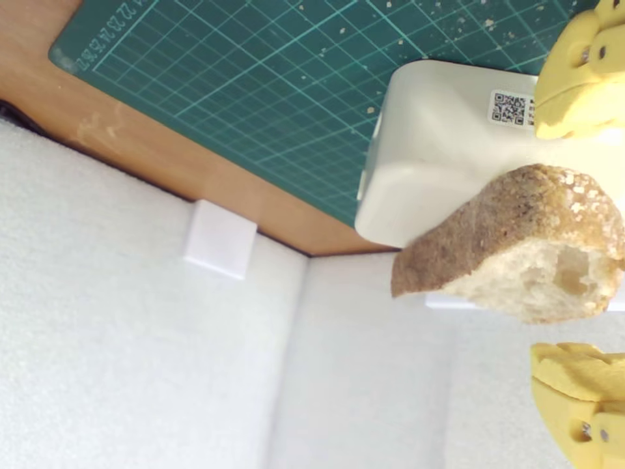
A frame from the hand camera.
[INFO] pixel (4, 334) z distance from camera: 38.8 cm.
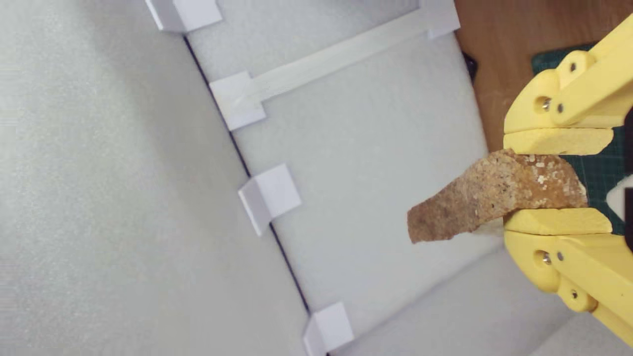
[INFO] pixel (444, 329) z distance from camera: 63.9 cm.
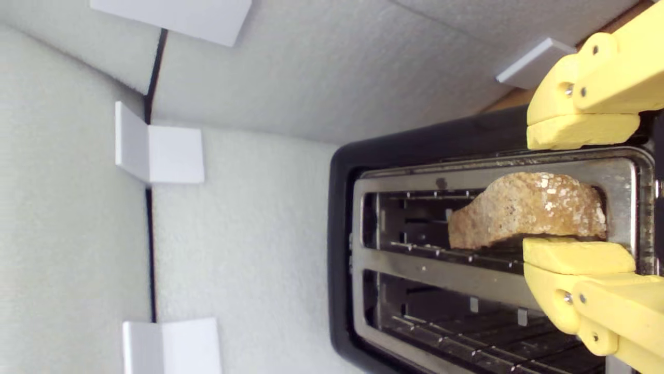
[INFO] pixel (421, 16) z distance from camera: 37.9 cm.
